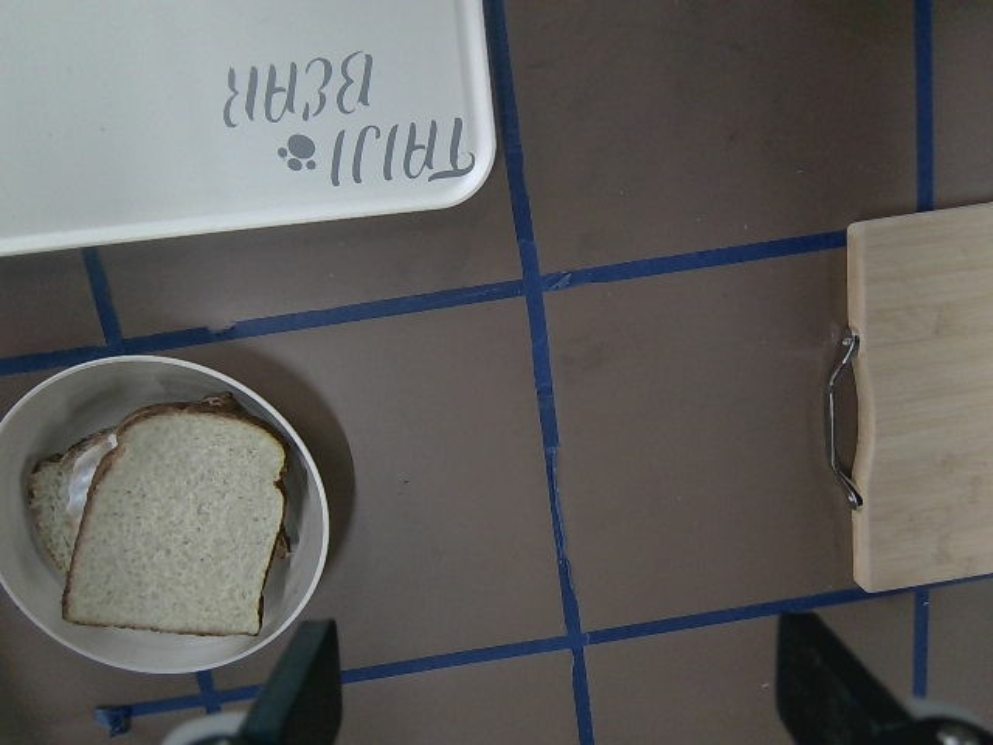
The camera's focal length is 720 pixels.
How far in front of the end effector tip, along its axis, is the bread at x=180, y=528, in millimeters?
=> 251
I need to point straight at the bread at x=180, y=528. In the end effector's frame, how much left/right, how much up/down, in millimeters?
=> left 197, down 61
